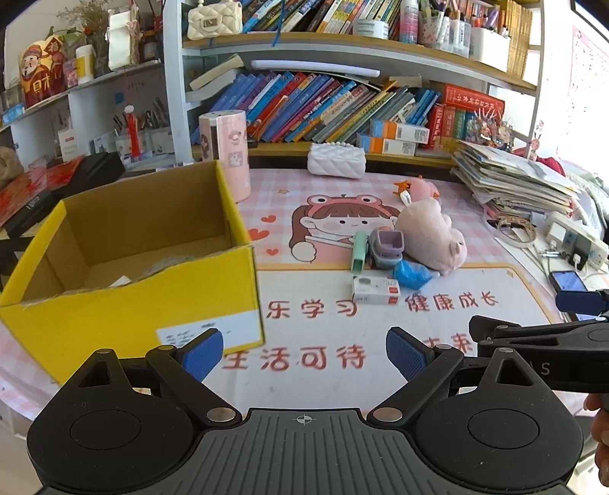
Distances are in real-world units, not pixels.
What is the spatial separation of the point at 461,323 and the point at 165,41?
0.774m

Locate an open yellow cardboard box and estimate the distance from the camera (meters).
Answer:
[133,289], 0.173 meters

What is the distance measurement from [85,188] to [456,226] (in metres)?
0.833

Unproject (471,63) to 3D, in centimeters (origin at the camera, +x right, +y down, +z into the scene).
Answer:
(39.3, -47.8, 46.7)

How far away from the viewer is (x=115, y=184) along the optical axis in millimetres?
304

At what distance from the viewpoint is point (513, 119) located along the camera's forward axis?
0.597m

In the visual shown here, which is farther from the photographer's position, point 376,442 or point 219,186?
point 219,186

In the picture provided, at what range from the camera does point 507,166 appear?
43.8cm

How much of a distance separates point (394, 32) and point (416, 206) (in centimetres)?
50.8

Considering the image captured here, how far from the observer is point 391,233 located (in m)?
0.355

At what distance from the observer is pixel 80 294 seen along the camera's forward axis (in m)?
0.156

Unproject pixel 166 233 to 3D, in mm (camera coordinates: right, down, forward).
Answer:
(-202, -43, 374)

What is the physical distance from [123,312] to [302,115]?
63.5 cm

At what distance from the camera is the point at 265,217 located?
46.0 centimetres

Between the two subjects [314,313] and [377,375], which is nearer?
[377,375]

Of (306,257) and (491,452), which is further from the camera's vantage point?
(306,257)

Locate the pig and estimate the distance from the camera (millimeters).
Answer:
(430, 236), 338 millimeters

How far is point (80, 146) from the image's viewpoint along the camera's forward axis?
64.7cm

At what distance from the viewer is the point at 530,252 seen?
1.336 ft
